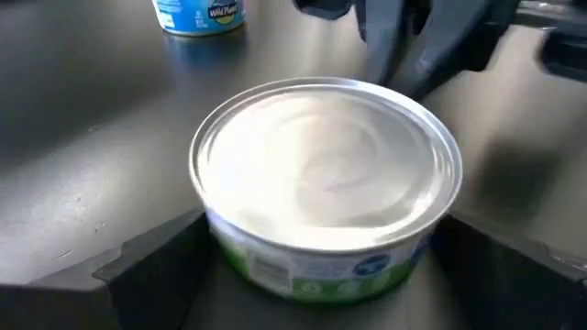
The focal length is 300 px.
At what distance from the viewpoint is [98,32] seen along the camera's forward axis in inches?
9.96

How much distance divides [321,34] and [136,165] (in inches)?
7.12

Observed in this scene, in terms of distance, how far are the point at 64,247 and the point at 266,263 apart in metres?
0.079

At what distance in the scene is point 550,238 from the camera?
4.15 inches

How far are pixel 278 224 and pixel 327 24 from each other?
23.6cm

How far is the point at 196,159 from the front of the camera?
0.089m

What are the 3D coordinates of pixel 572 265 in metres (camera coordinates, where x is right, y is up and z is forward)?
(0.060, -0.021, 0.064)

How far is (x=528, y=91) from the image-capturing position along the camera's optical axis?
0.585 feet

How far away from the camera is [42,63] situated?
0.210 m

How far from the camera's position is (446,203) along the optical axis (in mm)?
79

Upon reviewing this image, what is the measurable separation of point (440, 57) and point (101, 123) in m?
0.170

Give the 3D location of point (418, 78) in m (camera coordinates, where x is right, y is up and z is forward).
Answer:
(0.053, 0.039, 0.128)

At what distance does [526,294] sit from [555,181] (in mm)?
86

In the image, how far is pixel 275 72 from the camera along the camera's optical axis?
0.645 ft

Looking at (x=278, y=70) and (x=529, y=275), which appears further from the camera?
(x=278, y=70)

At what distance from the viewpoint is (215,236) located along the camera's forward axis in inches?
3.82

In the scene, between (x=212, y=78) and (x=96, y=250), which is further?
(x=212, y=78)

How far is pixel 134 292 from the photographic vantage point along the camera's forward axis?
62 mm

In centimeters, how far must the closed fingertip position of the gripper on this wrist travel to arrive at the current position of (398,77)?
7.4

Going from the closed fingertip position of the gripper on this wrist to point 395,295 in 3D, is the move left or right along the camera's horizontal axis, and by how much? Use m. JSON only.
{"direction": "right", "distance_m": 0.021}

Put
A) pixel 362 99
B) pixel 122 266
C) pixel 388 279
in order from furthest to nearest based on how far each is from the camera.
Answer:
1. pixel 362 99
2. pixel 388 279
3. pixel 122 266

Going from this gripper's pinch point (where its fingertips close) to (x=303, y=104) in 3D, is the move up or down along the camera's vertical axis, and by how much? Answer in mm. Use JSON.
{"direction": "up", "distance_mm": 42}

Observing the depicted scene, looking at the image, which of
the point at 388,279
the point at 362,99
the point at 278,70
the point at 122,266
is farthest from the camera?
the point at 278,70

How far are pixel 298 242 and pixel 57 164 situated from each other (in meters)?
0.129

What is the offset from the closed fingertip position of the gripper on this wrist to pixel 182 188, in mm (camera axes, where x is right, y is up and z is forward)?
(-58, 10, 15)

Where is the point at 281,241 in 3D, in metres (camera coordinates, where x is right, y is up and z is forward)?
(-0.004, -0.018, 0.071)

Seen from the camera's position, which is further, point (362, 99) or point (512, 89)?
point (512, 89)
